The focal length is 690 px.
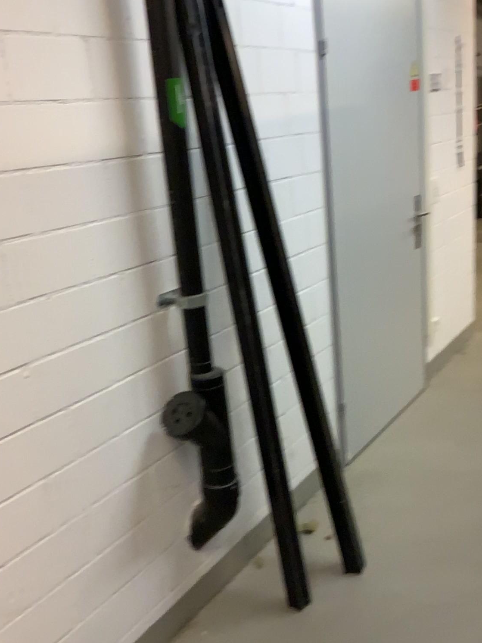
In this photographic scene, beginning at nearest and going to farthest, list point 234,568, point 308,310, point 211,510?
1. point 211,510
2. point 234,568
3. point 308,310

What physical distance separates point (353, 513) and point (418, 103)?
213 centimetres

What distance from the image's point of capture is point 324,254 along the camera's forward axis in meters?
2.82

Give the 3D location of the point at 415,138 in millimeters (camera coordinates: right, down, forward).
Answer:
(900, -946, 3586)

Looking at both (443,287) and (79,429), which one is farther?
(443,287)

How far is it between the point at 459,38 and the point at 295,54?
1.92 meters

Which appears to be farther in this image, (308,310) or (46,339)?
(308,310)

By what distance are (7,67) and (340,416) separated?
2.05 metres

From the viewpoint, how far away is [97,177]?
1789 mm

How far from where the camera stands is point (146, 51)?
1897mm

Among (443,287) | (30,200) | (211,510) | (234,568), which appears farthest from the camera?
(443,287)

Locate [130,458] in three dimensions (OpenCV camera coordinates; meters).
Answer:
(-0.32, 0.39, 1.97)

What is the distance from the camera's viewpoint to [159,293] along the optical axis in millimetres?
2005

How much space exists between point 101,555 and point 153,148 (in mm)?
1137

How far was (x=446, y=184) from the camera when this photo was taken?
4.00 m

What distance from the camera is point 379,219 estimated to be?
3239mm

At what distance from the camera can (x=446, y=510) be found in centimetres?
273

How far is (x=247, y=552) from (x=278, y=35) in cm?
187

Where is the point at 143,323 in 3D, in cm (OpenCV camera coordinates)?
(-28, 0, 198)

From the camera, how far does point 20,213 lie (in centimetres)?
159

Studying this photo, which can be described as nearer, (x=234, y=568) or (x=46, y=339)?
(x=46, y=339)

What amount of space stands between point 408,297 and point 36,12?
8.22 feet

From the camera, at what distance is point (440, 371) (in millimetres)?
4164
